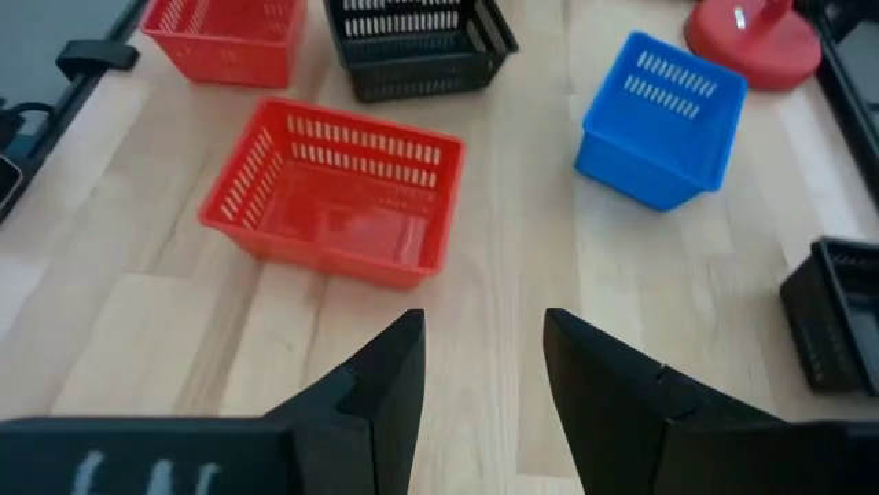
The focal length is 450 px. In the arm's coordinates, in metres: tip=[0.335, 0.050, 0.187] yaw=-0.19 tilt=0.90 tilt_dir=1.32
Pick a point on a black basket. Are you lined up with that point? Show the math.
Black basket: pixel (831, 288)
Spot straight below the gripper: (432, 439)
Gap right in the picture ≈ 0.266 m
Gap up in the picture ≈ 0.092 m
Picture right, in the arm's axes = (cos(yaw), sin(yaw)) = (cos(-0.19), sin(-0.19)) = (0.982, -0.189)
Picture up, in the arm's axes = (-sin(yaw), cos(yaw)) = (0.189, 0.982)
Move = gap right · picture right + gap up · picture up = 0.266 · (0.982, -0.189) + 0.092 · (0.189, 0.982) = (0.279, 0.040) m
Target = tip + move = (0.335, 0.050) + (0.279, 0.040) = (0.614, 0.090) m
Distance to move = √(0.279² + 0.040²) = 0.282 m
Lined up (within 0.02 m)? 0.282 ≥ 0.02, so no
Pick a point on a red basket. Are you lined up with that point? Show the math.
Red basket: pixel (331, 200)
Spot straight below the gripper: (432, 439)
Gap right in the picture ≈ -0.083 m
Gap up in the picture ≈ 0.172 m
Picture right, in the arm's axes = (cos(yaw), sin(yaw)) = (cos(-0.19), sin(-0.19)) = (0.982, -0.189)
Picture up, in the arm's axes = (-sin(yaw), cos(yaw)) = (0.189, 0.982)
Move = gap right · picture right + gap up · picture up = -0.083 · (0.982, -0.189) + 0.172 · (0.189, 0.982) = (-0.049, 0.185) m
Target = tip + move = (0.335, 0.050) + (-0.049, 0.185) = (0.286, 0.235) m
Distance to move = √((-0.049)² + 0.185²) = 0.191 m
Lined up (within 0.02 m)? 0.191 ≥ 0.02, so no
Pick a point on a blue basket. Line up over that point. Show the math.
Blue basket: pixel (661, 123)
Spot straight below the gripper: (432, 439)
Gap right in the picture ≈ 0.223 m
Gap up in the picture ≈ 0.294 m
Picture right, in the arm's axes = (cos(yaw), sin(yaw)) = (cos(-0.19), sin(-0.19)) = (0.982, -0.189)
Picture up, in the arm's axes = (-sin(yaw), cos(yaw)) = (0.189, 0.982)
Move = gap right · picture right + gap up · picture up = 0.223 · (0.982, -0.189) + 0.294 · (0.189, 0.982) = (0.275, 0.247) m
Target = tip + move = (0.335, 0.050) + (0.275, 0.247) = (0.610, 0.297) m
Distance to move = √(0.275² + 0.247²) = 0.370 m
Already lined up (within 0.02 m)? 0.370 ≥ 0.02, so no
